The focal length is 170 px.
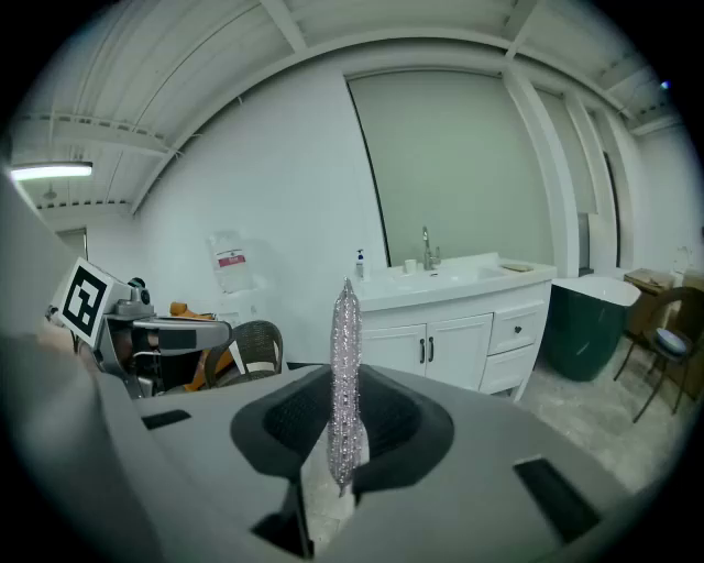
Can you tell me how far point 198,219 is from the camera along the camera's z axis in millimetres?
1254

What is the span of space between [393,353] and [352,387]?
63.8 centimetres

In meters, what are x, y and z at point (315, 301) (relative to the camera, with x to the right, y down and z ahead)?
(-0.245, 0.144, 1.195)

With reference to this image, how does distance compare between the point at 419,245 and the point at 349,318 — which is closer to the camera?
the point at 349,318

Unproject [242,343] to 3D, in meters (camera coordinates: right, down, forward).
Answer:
(-0.649, 0.376, 0.882)

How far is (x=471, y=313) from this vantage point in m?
0.562

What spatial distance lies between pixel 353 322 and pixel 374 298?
1.609 feet

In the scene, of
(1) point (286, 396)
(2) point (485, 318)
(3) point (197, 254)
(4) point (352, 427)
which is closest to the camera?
(1) point (286, 396)

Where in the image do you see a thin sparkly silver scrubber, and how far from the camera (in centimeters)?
[347, 375], 9.4 centimeters

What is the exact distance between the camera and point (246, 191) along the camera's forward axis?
1110 millimetres

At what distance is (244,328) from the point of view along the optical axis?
887 millimetres

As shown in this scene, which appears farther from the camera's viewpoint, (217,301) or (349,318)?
(217,301)

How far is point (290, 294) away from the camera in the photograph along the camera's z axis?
1.219 meters

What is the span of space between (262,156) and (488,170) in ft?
5.782

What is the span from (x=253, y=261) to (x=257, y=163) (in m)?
0.790

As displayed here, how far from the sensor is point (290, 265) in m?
1.170

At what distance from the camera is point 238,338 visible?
2.890ft

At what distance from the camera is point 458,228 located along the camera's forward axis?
1.048 metres
